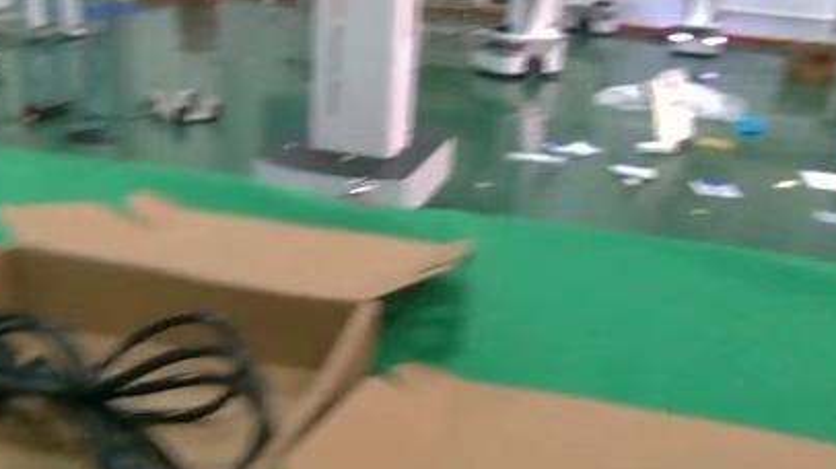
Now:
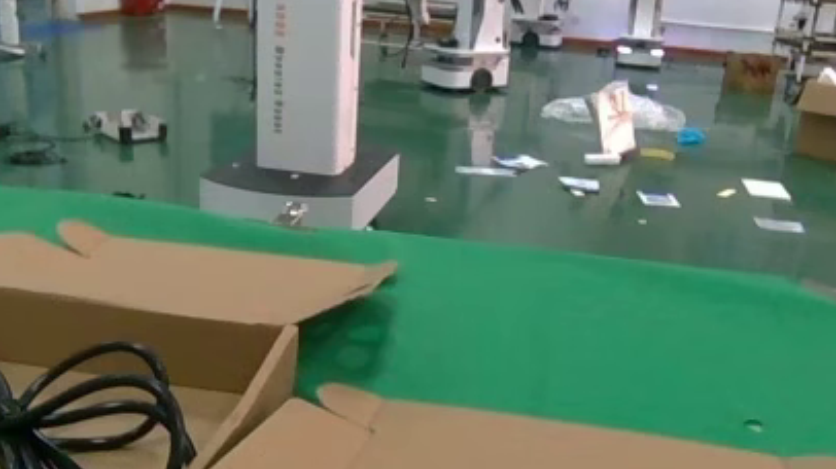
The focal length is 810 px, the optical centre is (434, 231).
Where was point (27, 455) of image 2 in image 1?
[104, 425]
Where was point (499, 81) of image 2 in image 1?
[551, 67]
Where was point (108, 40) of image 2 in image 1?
[163, 22]
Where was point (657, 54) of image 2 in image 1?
[715, 42]
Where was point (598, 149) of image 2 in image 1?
[652, 137]
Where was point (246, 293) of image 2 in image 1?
[317, 268]
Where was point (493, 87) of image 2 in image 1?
[544, 73]
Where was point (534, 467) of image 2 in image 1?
[625, 456]
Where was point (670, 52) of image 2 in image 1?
[728, 40]
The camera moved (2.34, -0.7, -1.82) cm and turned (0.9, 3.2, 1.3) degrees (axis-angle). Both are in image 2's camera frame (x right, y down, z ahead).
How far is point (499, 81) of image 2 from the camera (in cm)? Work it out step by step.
Match in image 1: (551, 67)
Lens distortion: small
Without the rotation = (551, 67) rotated by (-0.9, -3.2, -1.3) degrees = (501, 79)
Parallax in x = 501 - 499 = 2 px, too small to triangulate
Depth by eye ~ 563.9 cm
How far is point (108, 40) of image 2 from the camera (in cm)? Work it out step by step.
Match in image 1: (163, 22)
Lens distortion: small
Without the rotation = (163, 22) rotated by (-0.9, -3.2, -1.3) degrees = (108, 38)
Parallax in y = 38 - 40 = -2 px, too small to triangulate
Depth by eye ~ 649.1 cm
